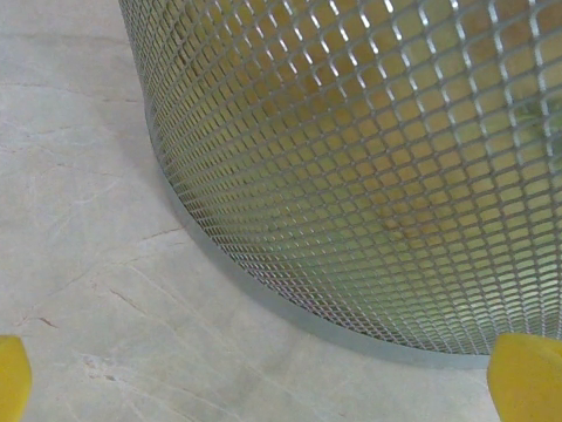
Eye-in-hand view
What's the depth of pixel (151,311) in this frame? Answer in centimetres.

14.7 cm

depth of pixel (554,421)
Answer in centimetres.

7.9 cm

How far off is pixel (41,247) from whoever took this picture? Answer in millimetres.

154 mm

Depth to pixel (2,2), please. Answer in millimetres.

221 mm

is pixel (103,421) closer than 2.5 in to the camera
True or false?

false

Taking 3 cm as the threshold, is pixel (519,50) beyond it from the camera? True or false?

true

